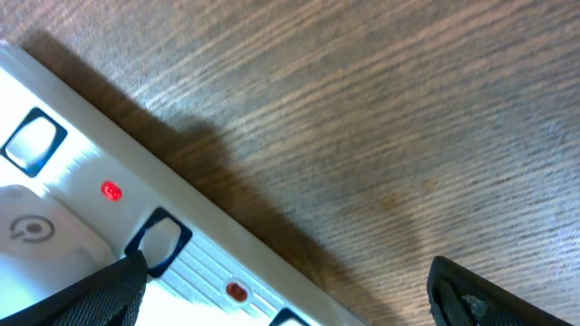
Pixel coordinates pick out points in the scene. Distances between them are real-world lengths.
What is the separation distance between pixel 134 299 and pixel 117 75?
0.08m

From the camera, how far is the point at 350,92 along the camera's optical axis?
0.10m

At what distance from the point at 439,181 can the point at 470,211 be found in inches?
0.58

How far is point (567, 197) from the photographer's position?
89 millimetres

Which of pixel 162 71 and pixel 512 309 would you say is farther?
pixel 162 71

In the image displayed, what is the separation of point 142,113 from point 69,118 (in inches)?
0.92

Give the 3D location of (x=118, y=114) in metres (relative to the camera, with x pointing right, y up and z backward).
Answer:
(-0.066, 0.018, -0.114)

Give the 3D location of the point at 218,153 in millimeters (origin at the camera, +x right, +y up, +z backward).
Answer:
(-25, 3, -110)

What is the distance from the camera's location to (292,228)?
111 millimetres

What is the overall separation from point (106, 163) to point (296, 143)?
0.06 metres

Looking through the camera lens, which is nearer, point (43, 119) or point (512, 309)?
point (512, 309)

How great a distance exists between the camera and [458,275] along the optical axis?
3.13 inches

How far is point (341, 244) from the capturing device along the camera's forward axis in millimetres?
109

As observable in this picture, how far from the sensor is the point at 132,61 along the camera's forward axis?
108mm

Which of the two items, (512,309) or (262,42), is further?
(262,42)

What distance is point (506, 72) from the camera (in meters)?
0.09

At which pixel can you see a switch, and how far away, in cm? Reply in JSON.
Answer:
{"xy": [159, 239], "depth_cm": 9.7}

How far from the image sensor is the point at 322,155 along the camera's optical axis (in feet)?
0.34
